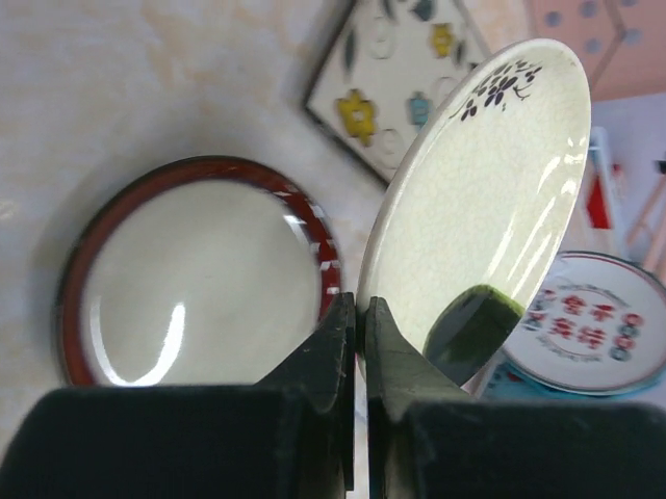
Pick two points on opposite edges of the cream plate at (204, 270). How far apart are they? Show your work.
Actual span ≈ 19.0 cm
Edge pixels: (68, 271), (338, 271)
Apparent span = 338 - 68 = 270 px
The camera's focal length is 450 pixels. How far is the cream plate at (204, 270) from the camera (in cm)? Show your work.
Depth = focal length · actual span / apparent span = 450 · 19.0 / 270 = 31.7 cm
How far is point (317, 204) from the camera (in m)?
0.373
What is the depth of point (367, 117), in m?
0.386
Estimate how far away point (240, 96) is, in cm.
31.8
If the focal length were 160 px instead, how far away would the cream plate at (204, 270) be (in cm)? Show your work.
Depth = focal length · actual span / apparent span = 160 · 19.0 / 270 = 11.3 cm
